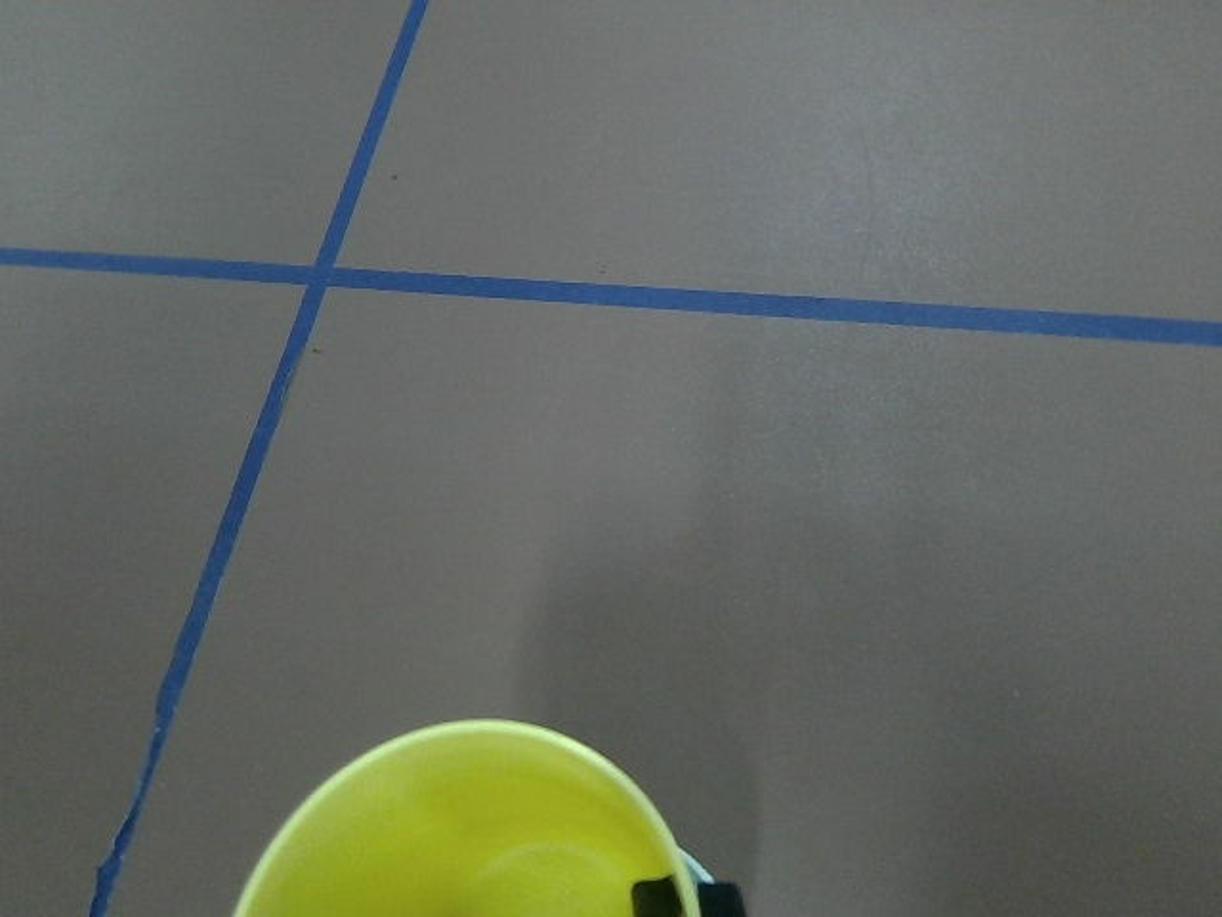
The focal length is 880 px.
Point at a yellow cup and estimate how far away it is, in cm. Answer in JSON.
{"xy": [468, 816], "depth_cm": 20.7}
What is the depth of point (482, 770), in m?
0.193
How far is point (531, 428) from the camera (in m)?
0.361
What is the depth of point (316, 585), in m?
0.352
